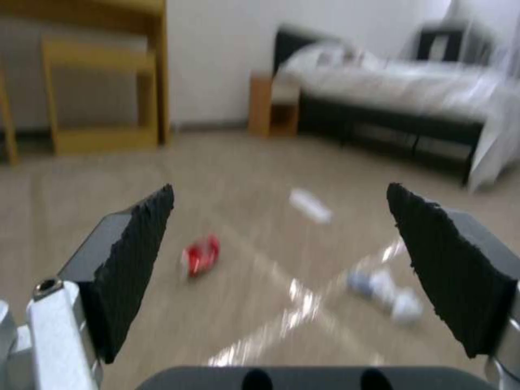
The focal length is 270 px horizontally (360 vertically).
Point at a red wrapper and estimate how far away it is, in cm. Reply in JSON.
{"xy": [199, 258], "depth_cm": 74.0}
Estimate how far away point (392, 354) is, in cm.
56.6
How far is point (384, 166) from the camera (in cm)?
188.6
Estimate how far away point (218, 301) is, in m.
0.66
